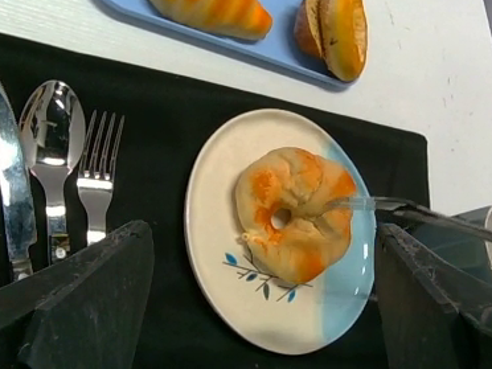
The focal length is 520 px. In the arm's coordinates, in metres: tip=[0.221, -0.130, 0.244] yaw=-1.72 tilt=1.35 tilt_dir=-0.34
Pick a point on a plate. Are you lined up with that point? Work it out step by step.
Plate: pixel (285, 319)
Where the gripper would land if lowered vertically: (26, 312)
Gap right in the picture ≈ 0.195 m
Gap up in the picture ≈ 0.012 m
Picture right, in the arm's axes = (cos(yaw), sin(yaw)) = (cos(-1.72), sin(-1.72)) = (-0.149, -0.989)
Picture up, in the arm's axes = (-sin(yaw), cos(yaw)) = (0.989, -0.149)
Move = gap right · picture right + gap up · picture up = 0.195 · (-0.149, -0.989) + 0.012 · (0.989, -0.149) = (-0.017, -0.195) m
New position = tip + move = (0.221, -0.130) + (-0.017, -0.195) = (0.204, -0.325) m
Length of the move = √((-0.017)² + (-0.195)²) = 0.196 m
Lined up (within 0.02 m)? 0.196 ≥ 0.02, so no
